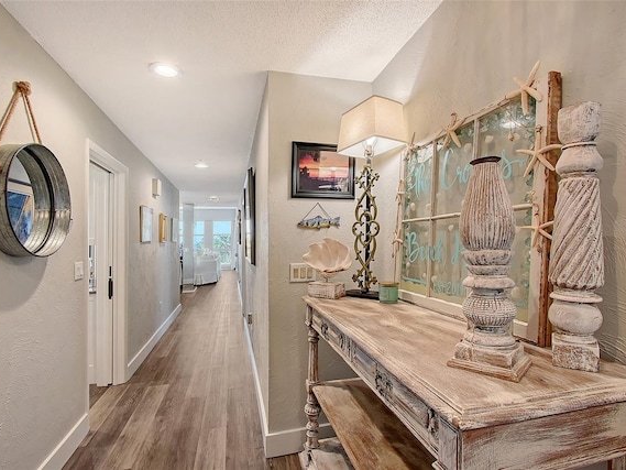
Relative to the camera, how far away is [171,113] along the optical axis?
8.66 ft

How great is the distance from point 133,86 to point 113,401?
2.48 metres

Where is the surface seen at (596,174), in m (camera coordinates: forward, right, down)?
(0.83, 0.74, -0.16)

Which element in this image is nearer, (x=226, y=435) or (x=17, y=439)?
(x=17, y=439)

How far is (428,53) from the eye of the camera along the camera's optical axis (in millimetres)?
1521

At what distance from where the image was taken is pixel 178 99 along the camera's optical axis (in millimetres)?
2360

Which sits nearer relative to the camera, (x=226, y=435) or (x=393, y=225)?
(x=393, y=225)

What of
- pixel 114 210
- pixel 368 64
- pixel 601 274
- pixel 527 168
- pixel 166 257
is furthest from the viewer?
pixel 166 257

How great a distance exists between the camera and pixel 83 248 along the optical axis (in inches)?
87.4

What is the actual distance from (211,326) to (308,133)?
3.95m

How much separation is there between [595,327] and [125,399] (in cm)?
322

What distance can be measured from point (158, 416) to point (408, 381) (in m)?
2.47

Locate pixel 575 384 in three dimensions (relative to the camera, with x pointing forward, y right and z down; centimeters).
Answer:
(64, 53, 30)

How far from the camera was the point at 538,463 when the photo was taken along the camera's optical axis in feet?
1.97

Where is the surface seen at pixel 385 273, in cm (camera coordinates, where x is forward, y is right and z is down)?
(193, 44, 23)

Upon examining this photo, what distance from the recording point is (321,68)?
1.93 metres

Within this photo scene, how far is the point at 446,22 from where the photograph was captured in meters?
1.39

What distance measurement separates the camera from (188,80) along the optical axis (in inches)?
81.9

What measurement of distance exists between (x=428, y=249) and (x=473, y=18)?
0.94 meters

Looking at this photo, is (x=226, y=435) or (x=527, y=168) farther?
(x=226, y=435)

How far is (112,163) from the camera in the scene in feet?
9.19

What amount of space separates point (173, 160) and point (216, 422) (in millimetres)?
3125

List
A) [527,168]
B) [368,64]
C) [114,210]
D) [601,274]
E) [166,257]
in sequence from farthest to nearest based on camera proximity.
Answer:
[166,257] > [114,210] > [368,64] > [527,168] > [601,274]
